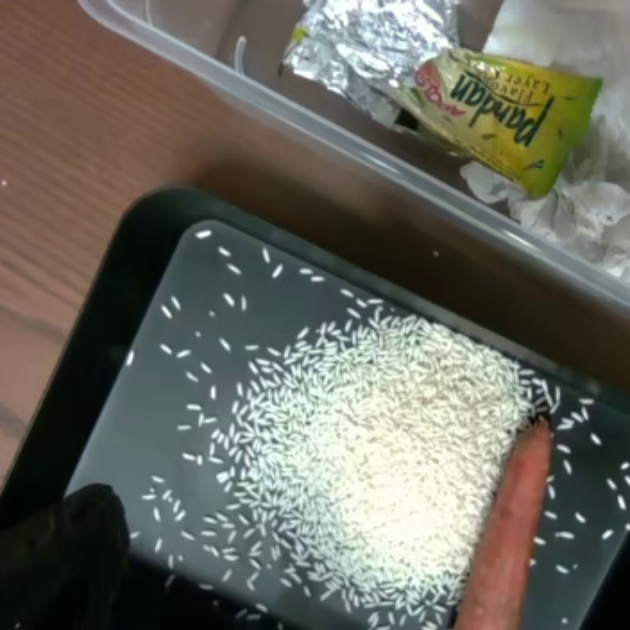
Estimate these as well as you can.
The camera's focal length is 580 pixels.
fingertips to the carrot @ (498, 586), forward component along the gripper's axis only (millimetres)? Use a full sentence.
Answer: Only counting the approach direction, the carrot @ (498, 586) is forward of the fingertip plane by 101 mm.
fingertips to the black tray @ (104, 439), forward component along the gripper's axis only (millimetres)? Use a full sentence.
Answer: Only counting the approach direction, the black tray @ (104, 439) is forward of the fingertip plane by 139 mm.
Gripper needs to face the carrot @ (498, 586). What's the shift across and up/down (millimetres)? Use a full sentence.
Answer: Lining up the fingers on the carrot @ (498, 586) means moving them 46 mm right and 145 mm down.
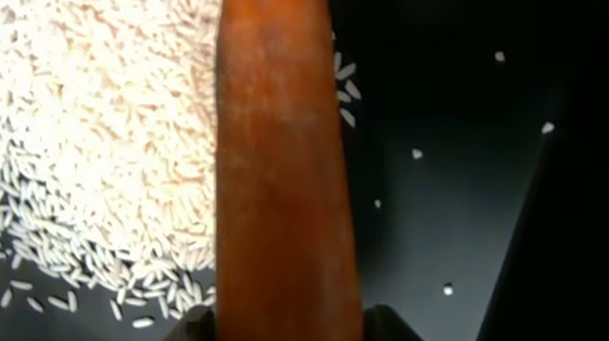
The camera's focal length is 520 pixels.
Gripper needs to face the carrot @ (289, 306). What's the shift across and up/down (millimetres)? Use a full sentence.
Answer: Lining up the fingers on the carrot @ (289, 306) means moving them 2 mm right and 16 mm up.
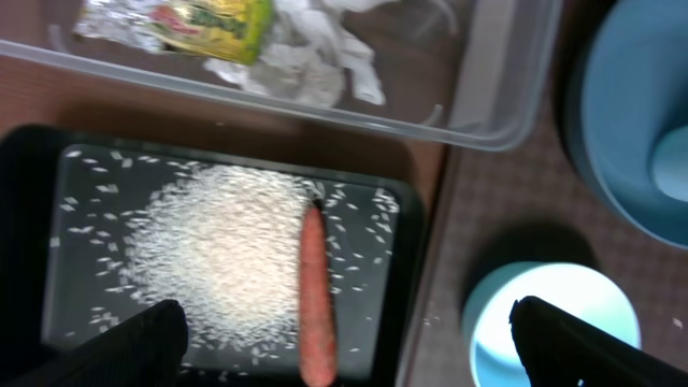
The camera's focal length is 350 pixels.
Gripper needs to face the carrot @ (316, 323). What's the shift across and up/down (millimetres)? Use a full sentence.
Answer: Lining up the fingers on the carrot @ (316, 323) means moving them 20 mm left and 116 mm down.
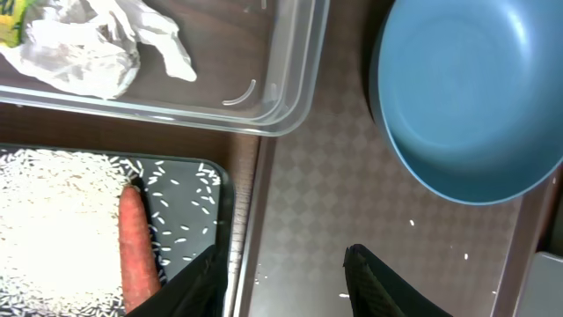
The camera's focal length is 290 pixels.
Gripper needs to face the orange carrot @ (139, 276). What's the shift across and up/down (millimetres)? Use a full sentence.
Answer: Lining up the fingers on the orange carrot @ (139, 276) means moving them 102 mm left and 92 mm down.
